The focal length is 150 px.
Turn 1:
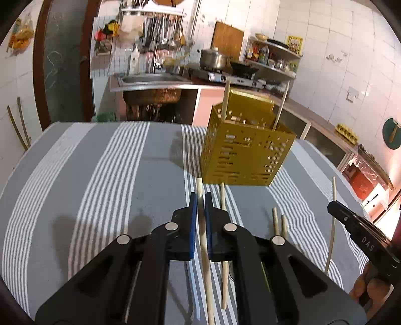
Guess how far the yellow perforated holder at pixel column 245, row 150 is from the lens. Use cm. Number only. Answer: 24.9
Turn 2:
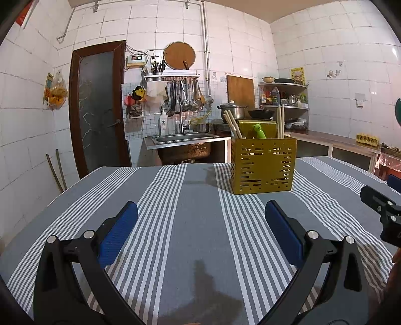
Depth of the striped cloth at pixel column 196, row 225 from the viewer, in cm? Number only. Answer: 24.6
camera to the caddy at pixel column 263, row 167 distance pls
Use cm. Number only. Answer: 32.6
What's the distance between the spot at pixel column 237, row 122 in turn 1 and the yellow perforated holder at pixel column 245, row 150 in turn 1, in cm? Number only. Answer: 7.8
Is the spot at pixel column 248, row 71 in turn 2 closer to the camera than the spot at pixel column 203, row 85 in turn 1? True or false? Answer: false
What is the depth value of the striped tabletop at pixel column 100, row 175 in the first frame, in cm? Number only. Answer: 24.5
